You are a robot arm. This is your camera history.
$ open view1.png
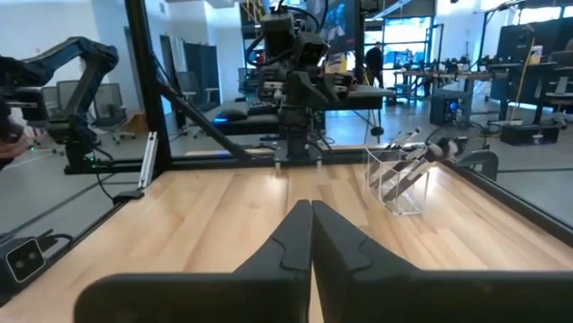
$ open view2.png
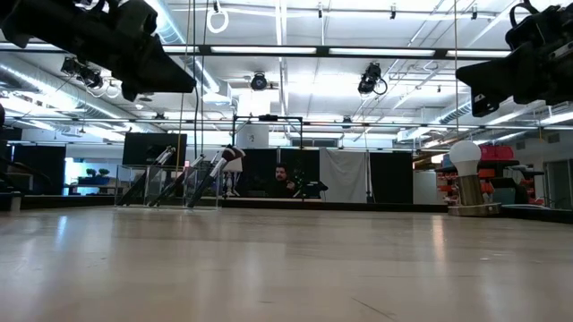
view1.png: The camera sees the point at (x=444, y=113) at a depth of 13.8 feet.
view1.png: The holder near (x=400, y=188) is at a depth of 1.7 feet.
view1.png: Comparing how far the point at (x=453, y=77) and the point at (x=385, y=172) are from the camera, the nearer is the point at (x=385, y=172).
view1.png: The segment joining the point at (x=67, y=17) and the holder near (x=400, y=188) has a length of 17.4 feet.
